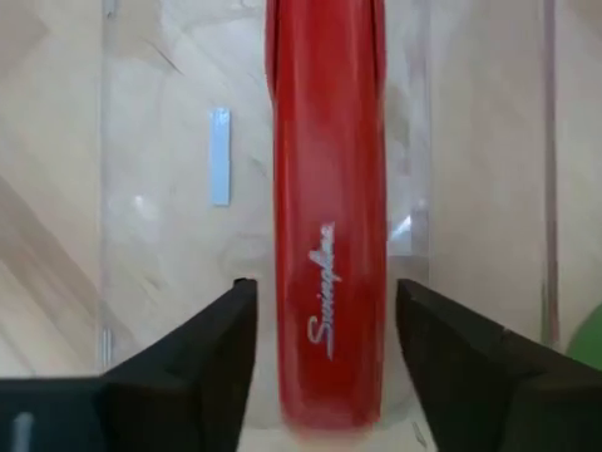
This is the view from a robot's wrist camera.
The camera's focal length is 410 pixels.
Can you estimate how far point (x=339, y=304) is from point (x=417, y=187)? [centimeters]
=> 8.4 cm
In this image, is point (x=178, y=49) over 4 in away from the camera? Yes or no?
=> yes
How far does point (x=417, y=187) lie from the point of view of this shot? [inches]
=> 7.0 in
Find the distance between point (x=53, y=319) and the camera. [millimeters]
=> 189 mm
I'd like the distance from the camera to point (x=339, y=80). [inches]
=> 4.6 in
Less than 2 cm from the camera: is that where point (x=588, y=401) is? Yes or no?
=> no
